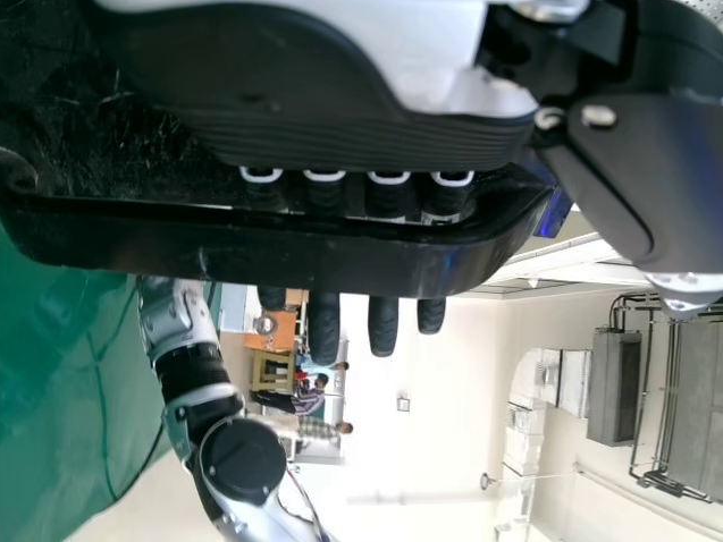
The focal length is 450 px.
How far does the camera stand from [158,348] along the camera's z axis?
0.333 metres

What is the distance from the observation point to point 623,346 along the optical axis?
3409mm

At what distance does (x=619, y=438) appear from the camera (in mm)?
3406

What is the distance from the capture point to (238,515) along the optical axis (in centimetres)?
30.8

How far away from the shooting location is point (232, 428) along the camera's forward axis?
1.057 feet

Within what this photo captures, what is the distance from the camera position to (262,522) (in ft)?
1.023

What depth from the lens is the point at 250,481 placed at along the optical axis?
31.2 centimetres
